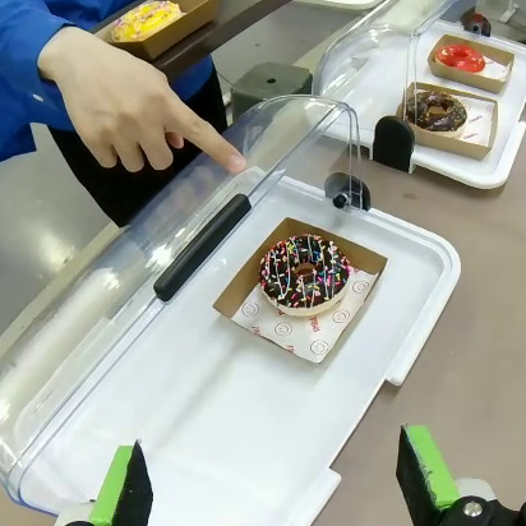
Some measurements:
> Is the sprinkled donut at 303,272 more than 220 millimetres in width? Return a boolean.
false
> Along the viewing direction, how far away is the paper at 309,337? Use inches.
18.2 inches
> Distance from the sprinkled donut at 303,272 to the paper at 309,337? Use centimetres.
7.2 centimetres
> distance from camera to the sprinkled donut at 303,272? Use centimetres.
48.8 centimetres
